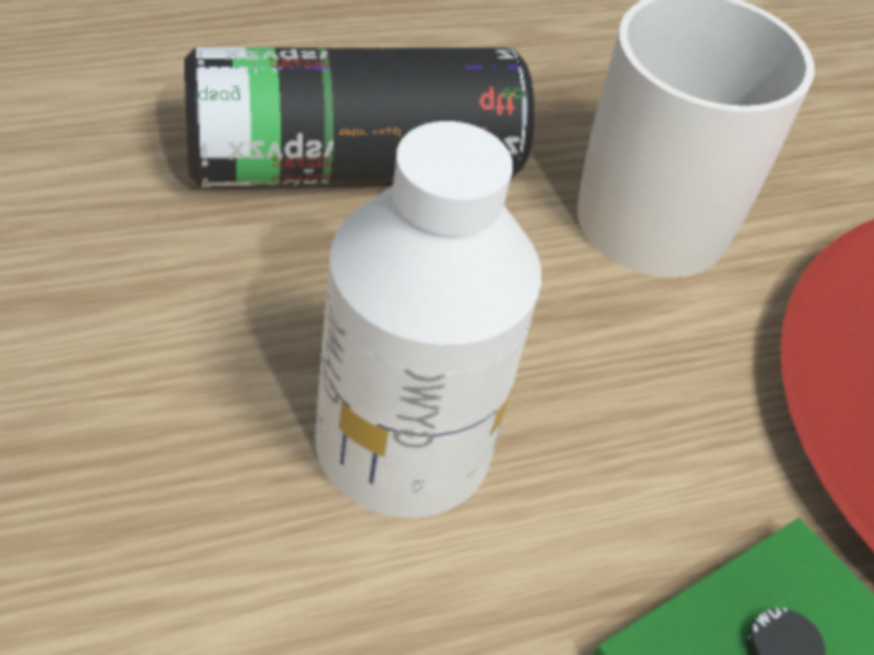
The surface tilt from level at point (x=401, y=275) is 56 degrees.
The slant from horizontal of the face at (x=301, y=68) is 7 degrees.
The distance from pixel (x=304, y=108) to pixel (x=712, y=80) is 16.3 centimetres.
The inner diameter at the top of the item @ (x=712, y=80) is 6.5 centimetres.
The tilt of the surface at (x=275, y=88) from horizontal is 27 degrees.
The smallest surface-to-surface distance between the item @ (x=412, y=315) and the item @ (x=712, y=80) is 9.2 centimetres.
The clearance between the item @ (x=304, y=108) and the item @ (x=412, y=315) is 8.3 centimetres.
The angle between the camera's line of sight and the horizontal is 49 degrees.
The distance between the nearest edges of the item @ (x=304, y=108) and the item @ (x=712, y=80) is 2.2 centimetres.
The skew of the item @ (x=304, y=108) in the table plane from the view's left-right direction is 9 degrees.
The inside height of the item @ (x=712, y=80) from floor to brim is 8.4 centimetres.
